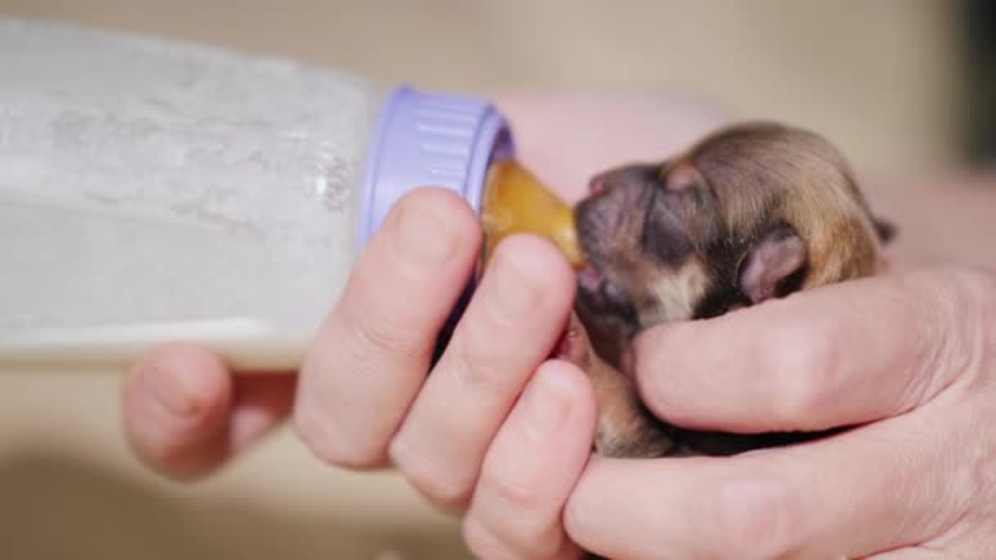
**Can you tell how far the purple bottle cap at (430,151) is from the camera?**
approx. 31.2 cm

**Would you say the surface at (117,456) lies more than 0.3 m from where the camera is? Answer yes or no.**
yes

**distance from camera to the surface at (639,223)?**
approx. 35.5 cm

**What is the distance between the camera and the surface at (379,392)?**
approx. 31.4 cm

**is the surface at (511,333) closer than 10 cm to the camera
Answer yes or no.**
no

